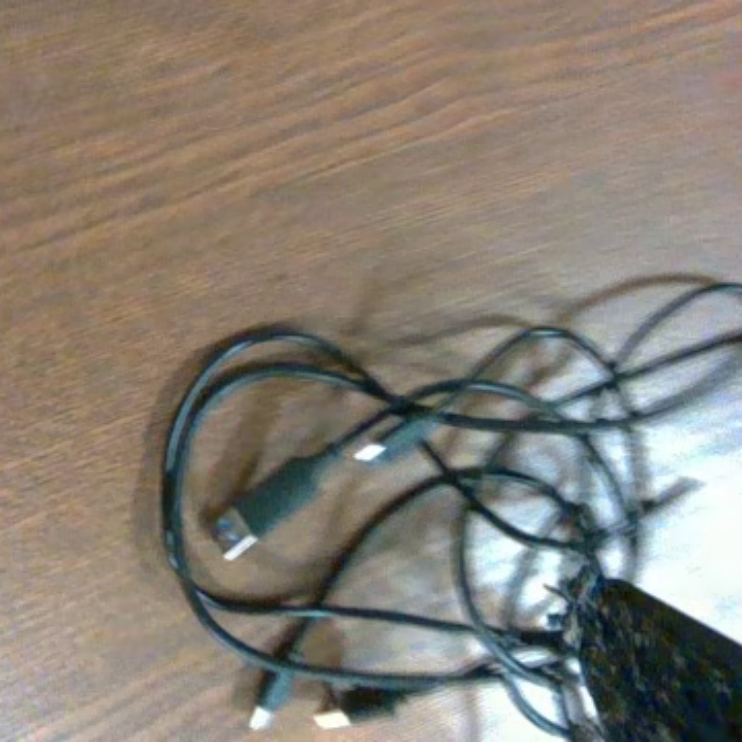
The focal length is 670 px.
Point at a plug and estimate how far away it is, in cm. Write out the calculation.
Location: (285, 491)
Opposite edges: (219, 542), (336, 451)
Size in pixels = √((336 − 219)² + (542 − 451)²) = 148 px
Actual size ≈ 4.9 cm
Depth = focal length × actual size / size in pixels = 670 × 4.9 / 148 = 22.2 cm
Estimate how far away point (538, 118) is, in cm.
22.8
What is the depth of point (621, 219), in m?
0.238
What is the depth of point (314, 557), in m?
0.227
